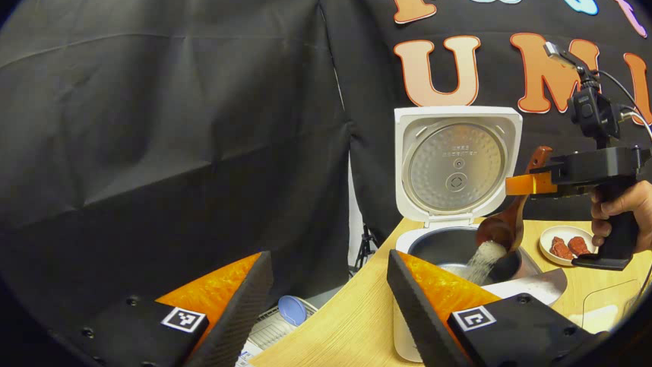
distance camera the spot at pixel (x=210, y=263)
Depth: 24.5 inches.
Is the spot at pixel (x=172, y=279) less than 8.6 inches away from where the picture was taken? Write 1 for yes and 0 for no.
0
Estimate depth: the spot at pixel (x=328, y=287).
The depth is 48.8 inches.
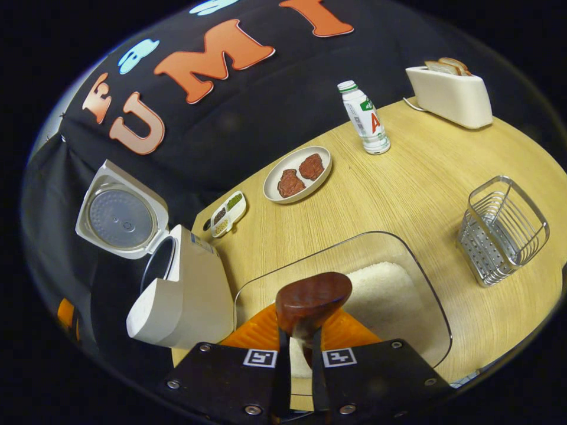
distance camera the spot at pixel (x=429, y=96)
Depth: 10.4 inches.
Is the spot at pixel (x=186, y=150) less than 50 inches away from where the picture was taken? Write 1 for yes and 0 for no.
1
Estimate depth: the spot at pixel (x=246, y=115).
The depth is 23.2 inches.
